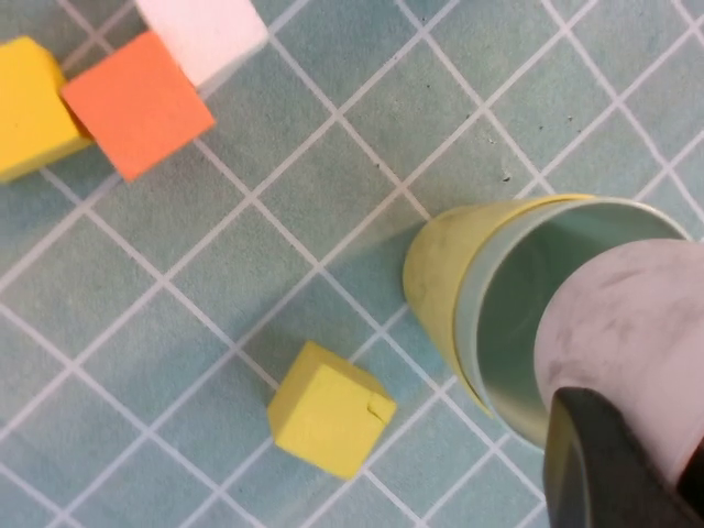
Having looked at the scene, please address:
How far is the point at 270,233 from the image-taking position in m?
0.268

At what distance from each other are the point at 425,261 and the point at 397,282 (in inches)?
1.53

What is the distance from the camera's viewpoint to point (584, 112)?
28.9 centimetres

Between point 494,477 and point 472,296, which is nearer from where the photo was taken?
point 472,296

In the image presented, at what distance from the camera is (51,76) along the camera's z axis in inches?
8.43

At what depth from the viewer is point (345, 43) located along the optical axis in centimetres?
26.4

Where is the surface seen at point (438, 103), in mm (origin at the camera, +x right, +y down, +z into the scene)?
(34, -69, 275)

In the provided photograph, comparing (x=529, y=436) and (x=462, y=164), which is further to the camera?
(x=462, y=164)

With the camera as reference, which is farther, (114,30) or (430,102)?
(430,102)

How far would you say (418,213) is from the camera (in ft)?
0.920

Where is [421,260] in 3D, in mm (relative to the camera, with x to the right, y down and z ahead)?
(25, -4, 252)

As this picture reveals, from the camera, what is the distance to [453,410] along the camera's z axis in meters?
0.298

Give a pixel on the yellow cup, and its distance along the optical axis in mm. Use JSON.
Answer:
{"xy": [439, 275], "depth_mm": 222}

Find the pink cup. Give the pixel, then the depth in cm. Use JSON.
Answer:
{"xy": [634, 329], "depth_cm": 11.5}

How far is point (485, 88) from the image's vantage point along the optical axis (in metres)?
0.278

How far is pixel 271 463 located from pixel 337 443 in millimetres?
46

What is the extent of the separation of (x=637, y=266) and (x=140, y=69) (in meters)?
0.163

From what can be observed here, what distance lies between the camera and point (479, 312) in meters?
0.182

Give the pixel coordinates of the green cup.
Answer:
(518, 319)

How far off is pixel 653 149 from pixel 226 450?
0.227 meters
